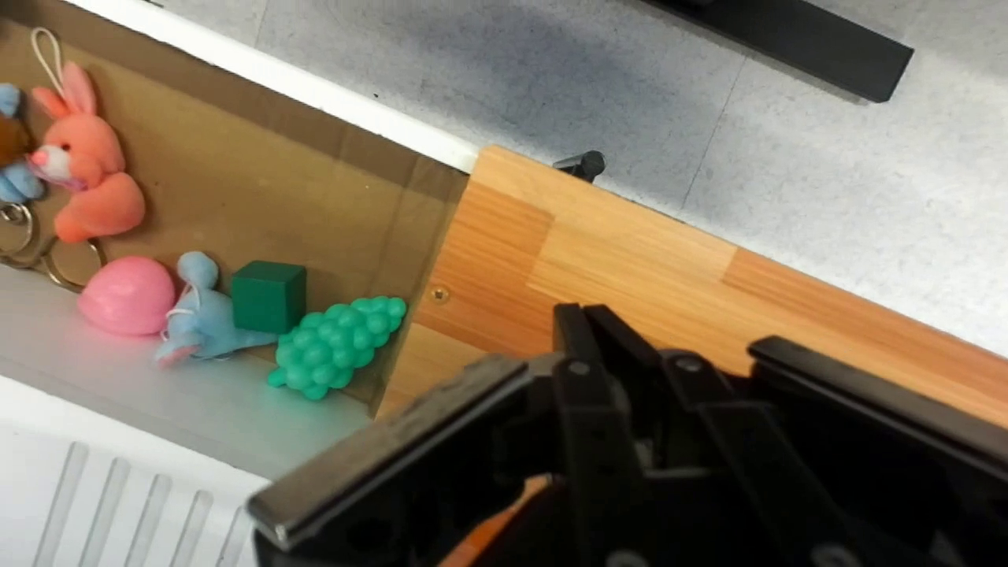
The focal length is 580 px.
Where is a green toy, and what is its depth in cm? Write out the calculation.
Position in the image: (327, 347)
Opposite edges: (287, 385), (382, 296)
Apparent size = sqrt((382 - 287)**2 + (385 - 296)**2) = 130 px
Actual size ~ 6.7 cm
Distance from the camera = focal length * actual size / apparent size = 580 * 6.7 / 130 = 29.9 cm
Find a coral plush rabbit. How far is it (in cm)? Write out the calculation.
Position in the image: (79, 162)
Opposite edges: (49, 89), (107, 235)
Apparent size = sqrt((107 - 49)**2 + (235 - 89)**2) = 157 px
Actual size ~ 8.0 cm
Distance from the camera = focal length * actual size / apparent size = 580 * 8.0 / 157 = 29.6 cm
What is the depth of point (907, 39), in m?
0.73
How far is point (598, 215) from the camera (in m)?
0.22
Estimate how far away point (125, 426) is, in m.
0.24
